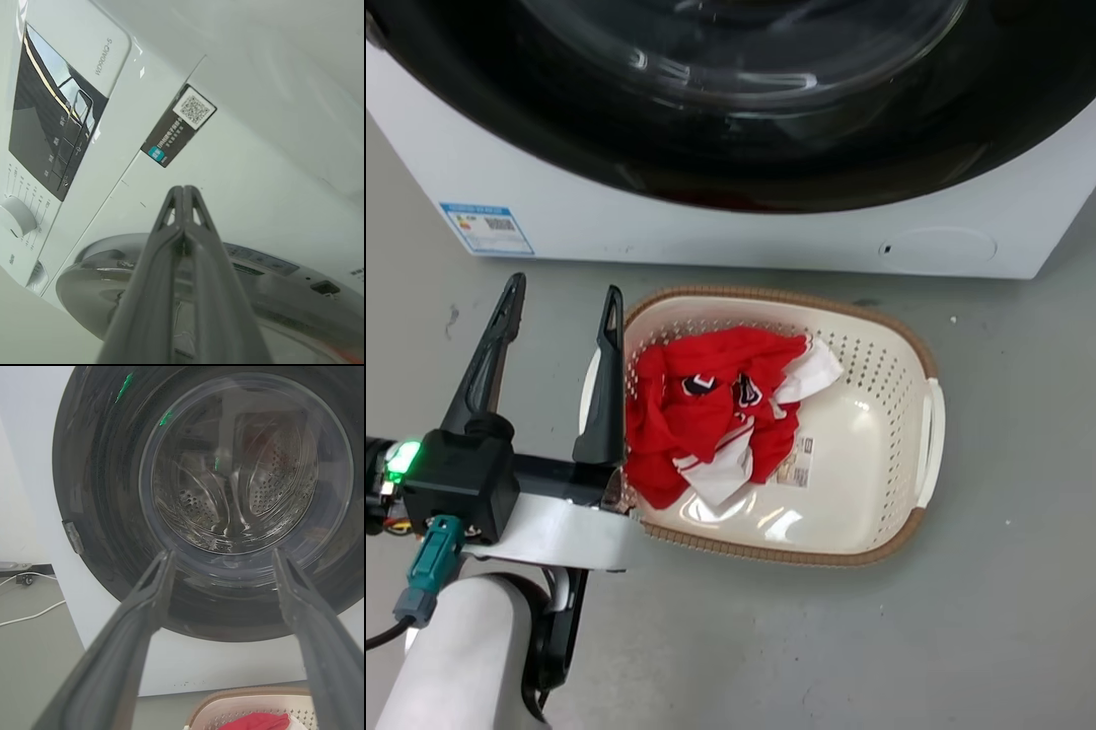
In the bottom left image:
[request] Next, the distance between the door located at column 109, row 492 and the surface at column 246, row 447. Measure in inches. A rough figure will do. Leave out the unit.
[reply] 8
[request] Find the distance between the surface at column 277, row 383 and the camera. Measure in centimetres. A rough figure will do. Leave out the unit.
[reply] 28
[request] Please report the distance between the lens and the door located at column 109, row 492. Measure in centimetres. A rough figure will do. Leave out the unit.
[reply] 34
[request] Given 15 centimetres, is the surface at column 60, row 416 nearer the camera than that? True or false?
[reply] False.
